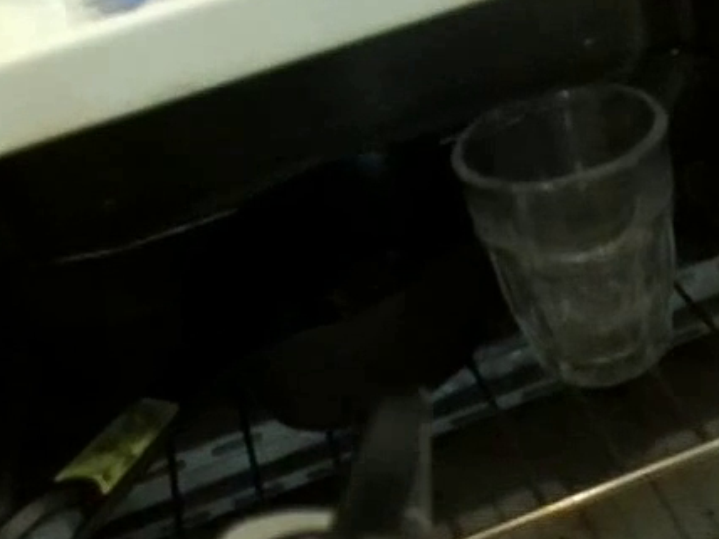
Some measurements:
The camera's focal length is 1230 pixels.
The estimated depth of point (157, 432) from the camera is 275mm.
The distance between the lens and point (590, 299) is 287mm.
The segment joining point (489, 371) and point (395, 469) has a length of 235mm.
Between point (395, 469) and point (321, 467), the more distant from the lens is point (321, 467).
In camera coordinates, point (241, 41) has a depth of 203mm.
The segment joining point (590, 299) and point (281, 44) has a length of 115mm.
